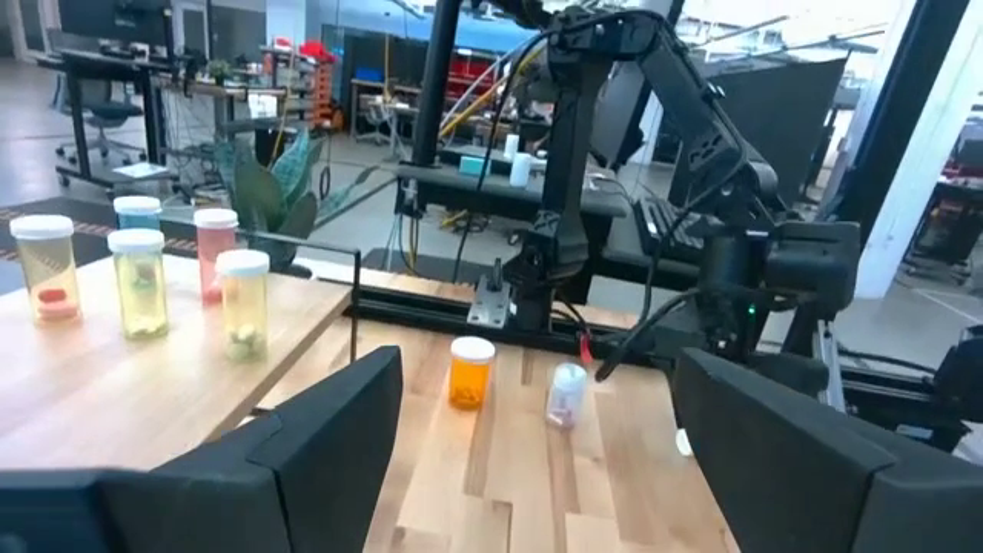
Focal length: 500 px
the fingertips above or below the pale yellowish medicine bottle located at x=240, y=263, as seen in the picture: below
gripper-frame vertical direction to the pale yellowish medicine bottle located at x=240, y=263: down
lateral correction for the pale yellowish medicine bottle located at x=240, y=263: left
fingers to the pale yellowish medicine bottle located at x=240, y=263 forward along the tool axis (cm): 16.2
